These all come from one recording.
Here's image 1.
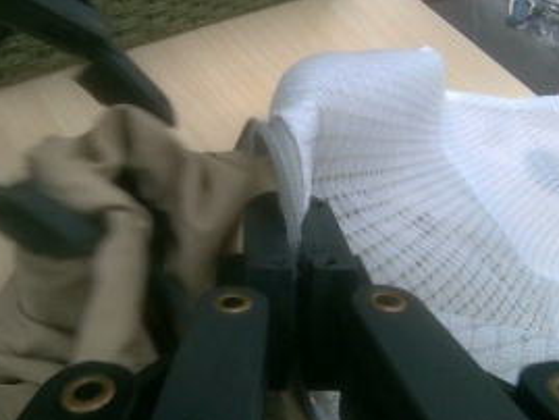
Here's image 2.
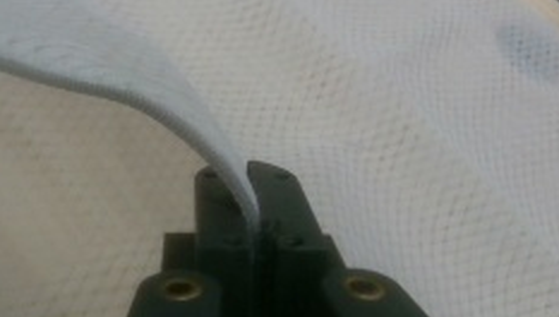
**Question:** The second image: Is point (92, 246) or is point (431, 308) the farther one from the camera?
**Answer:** Point (431, 308) is more distant.

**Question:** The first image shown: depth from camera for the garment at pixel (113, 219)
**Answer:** 15.5cm from the camera.

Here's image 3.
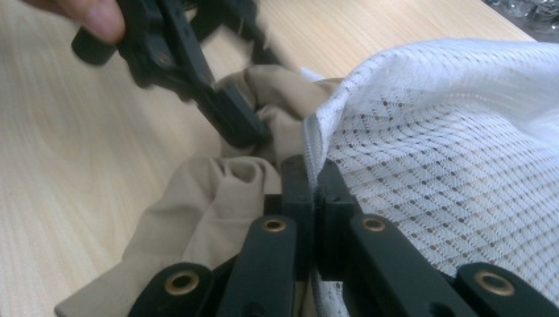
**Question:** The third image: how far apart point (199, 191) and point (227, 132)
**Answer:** I'd say 4.2cm.

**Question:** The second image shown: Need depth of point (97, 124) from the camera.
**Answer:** About 20.7cm.

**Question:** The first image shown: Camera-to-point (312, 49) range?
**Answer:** Its depth is about 39.4cm.

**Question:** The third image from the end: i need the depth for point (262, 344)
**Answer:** 6.1cm.

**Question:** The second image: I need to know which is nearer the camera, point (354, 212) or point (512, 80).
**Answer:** Point (354, 212) sits closer.

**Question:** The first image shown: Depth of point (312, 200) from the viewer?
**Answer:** 11.0cm, roughly.

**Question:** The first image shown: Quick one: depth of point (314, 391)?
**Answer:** That's 8.5cm.

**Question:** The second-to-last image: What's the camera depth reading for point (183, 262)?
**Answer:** Point (183, 262) sits about 8.2cm away.

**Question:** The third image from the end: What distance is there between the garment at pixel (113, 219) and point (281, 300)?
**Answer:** It comes to 9.6cm.

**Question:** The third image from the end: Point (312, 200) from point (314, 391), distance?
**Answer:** That's roughly 4.4cm.

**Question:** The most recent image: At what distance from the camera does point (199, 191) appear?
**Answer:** About 18.1cm from the camera.

